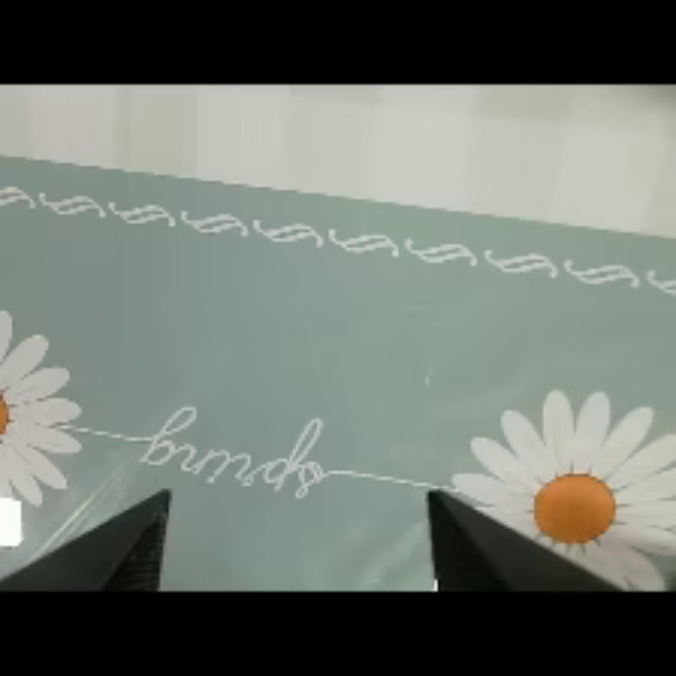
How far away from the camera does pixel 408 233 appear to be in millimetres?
322

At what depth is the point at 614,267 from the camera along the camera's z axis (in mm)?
313

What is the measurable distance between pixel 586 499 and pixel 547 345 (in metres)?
0.084

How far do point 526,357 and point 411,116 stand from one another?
124mm

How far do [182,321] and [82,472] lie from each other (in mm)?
106

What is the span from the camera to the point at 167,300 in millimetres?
349

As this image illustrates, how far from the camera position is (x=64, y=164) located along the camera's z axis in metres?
0.335

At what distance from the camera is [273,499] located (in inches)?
14.62

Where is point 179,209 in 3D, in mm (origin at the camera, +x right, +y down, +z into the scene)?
(-55, -80, 334)

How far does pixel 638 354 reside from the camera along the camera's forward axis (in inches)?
12.74

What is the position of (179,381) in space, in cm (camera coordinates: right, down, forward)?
(-5.9, 0.3, 36.0)

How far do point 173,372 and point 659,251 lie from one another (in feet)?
0.775

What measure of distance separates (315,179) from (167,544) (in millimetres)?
213

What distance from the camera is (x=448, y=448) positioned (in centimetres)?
35.1

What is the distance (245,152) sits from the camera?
32.1 cm

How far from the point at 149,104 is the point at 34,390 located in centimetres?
16.1

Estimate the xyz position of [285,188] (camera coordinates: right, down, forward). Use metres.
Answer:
(-0.004, -0.088, 0.324)

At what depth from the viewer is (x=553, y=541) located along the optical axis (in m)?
0.358
